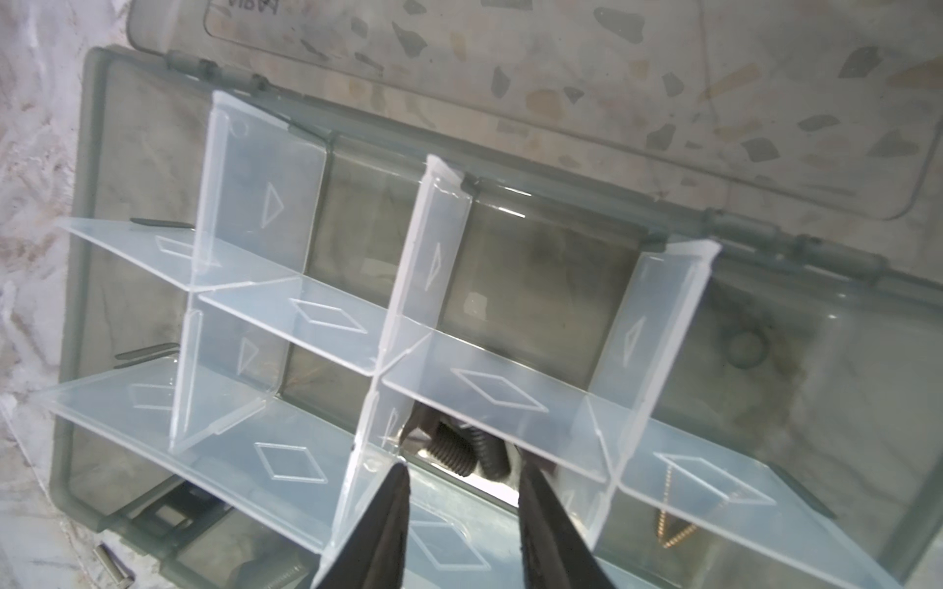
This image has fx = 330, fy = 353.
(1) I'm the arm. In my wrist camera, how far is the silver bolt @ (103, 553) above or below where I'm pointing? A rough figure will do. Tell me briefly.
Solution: Jog 17 cm down.
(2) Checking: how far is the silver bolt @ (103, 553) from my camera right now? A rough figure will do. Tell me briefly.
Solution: Depth: 23 cm.
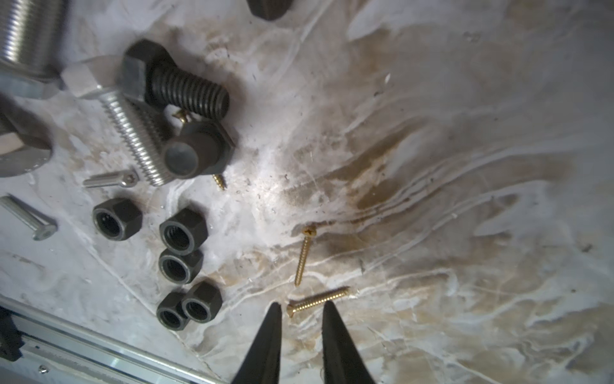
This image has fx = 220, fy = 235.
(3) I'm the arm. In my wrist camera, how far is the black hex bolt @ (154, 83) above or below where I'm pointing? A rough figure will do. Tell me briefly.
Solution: Jog 8 cm up.
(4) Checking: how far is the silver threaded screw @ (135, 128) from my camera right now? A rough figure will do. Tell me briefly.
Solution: Depth: 9 cm.
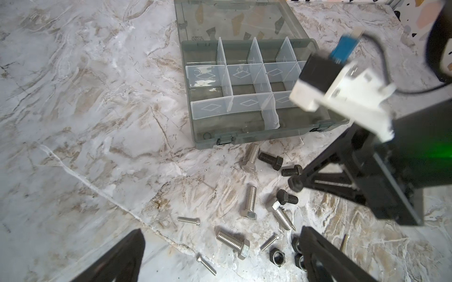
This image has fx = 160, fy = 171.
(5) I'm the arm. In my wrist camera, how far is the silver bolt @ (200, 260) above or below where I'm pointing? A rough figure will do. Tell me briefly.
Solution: Jog 16 cm down.
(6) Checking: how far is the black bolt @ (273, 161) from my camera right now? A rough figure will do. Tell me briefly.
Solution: Depth: 29 cm.
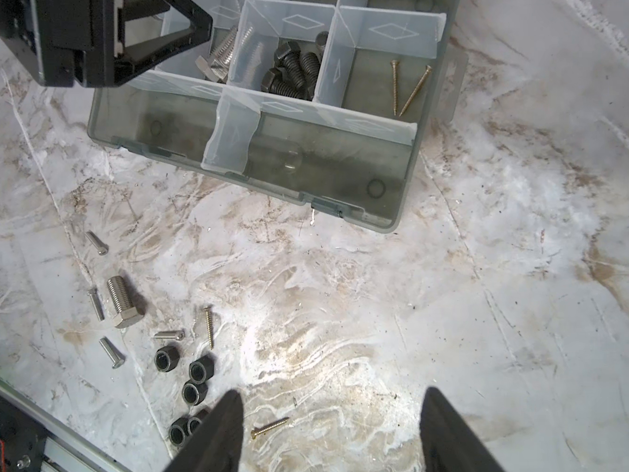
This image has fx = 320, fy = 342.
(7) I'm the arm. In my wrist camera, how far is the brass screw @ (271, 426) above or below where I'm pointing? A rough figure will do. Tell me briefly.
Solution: Jog 20 cm down.
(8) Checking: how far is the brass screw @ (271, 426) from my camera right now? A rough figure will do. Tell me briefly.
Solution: Depth: 29 cm.
